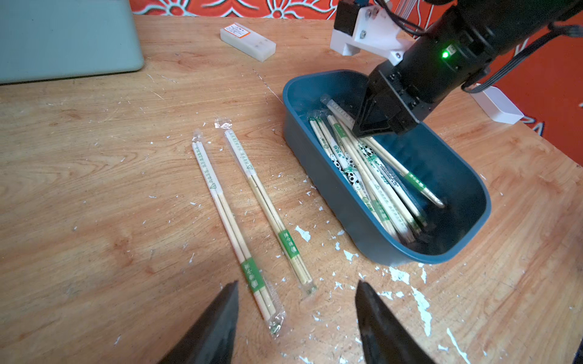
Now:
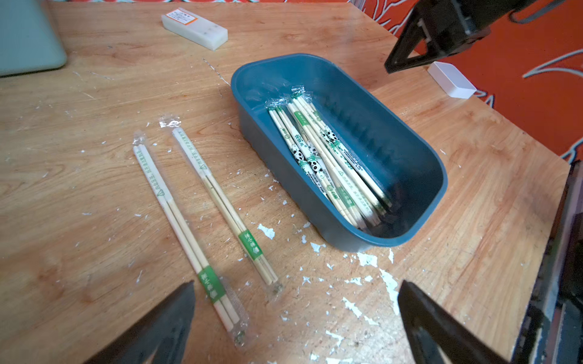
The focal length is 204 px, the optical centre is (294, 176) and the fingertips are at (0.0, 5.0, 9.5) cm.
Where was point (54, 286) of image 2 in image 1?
[125, 255]
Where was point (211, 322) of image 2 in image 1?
[250, 310]
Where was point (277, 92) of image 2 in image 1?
[319, 104]
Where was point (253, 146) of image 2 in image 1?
[294, 152]
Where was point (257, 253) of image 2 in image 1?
[294, 252]
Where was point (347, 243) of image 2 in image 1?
[381, 255]
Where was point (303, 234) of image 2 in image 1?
[337, 241]
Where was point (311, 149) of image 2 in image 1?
[348, 161]
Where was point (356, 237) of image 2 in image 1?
[394, 248]
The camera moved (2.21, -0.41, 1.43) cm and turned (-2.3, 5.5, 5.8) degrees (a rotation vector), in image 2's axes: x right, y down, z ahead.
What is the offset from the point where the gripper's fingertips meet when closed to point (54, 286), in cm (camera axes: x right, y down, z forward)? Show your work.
Same point in image 1: (125, 255)
Lens distortion: small
Without the rotation = (125, 255) rotated by (2.3, -5.5, -5.8) degrees = (102, 271)
Parallax in x = 102 − 54 = 48 px
Pixels from centre = 102 − 294 = -192 px
Depth = (focal length × move right − pixels from centre × move ahead) ÷ parallax = (204 × 2.21 − (-192) × 1.43) ÷ 48 = (450.84 − (-274.56)) ÷ 48 = 725.4 ÷ 48 = 15.1 cm
Right of the camera ≈ -17.8 cm
Down from the camera ≈ 7.7 cm
Offset = (right, down, depth) − fingertips = (-17.8, 7.7, 15.1) − (0.0, 5.0, 9.5) = (-17.8, 2.7, 5.6) cm
Is that point where the fingertips would close? no
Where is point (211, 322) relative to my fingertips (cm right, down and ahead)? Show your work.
Same point in image 1: (250, 310)
Lens distortion: small
Without the rotation = (250, 310) rotated by (2.3, -5.5, -5.8) degrees = (244, 306)
Parallax in x = 244 − 211 = 33 px
Pixels from centre = 244 − 294 = -50 px
Depth = (focal length × move right − pixels from centre × move ahead) ÷ parallax = (204 × 2.21 − (-50) × 1.43) ÷ 33 = (450.84 − (-71.5)) ÷ 33 = 522.34 ÷ 33 = 15.8 cm
Right of the camera ≈ -6.4 cm
Down from the camera ≈ 10.7 cm
Offset = (right, down, depth) − fingertips = (-6.4, 10.7, 15.8) − (0.0, 5.0, 9.5) = (-6.4, 5.7, 6.3) cm
Is that point where the fingertips would close? no
